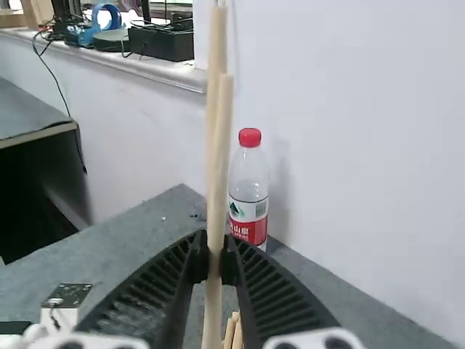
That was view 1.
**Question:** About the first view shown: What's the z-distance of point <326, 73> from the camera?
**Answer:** about 40.6 centimeters

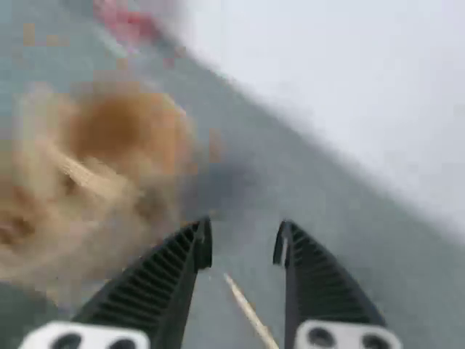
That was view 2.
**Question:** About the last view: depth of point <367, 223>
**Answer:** about 39.2 centimeters

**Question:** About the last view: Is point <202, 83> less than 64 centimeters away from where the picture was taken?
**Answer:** yes

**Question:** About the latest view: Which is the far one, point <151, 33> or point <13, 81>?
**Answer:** point <151, 33>

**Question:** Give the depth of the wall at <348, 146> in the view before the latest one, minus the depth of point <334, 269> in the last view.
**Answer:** 31.8 centimeters

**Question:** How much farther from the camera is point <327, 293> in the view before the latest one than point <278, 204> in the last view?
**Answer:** 8.8 centimeters

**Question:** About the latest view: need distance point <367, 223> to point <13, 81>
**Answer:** about 44.9 centimeters

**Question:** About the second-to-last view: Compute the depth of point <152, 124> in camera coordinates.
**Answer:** about 72.2 centimeters

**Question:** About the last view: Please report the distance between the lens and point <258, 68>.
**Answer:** about 42.6 centimeters

